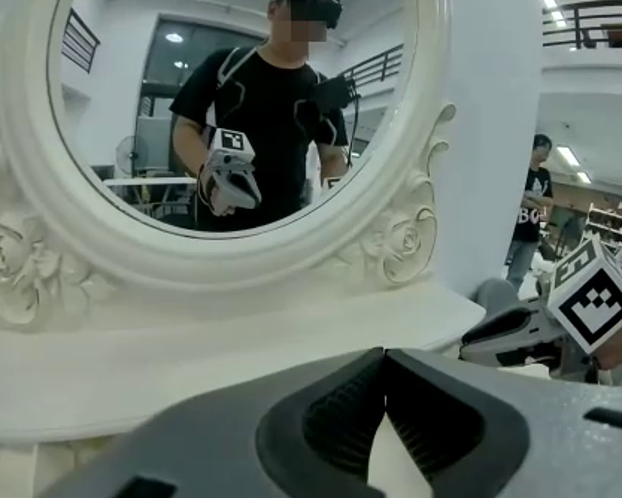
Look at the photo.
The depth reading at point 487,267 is 545 mm.
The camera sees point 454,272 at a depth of 471 mm.
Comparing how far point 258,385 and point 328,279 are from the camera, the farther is point 328,279.
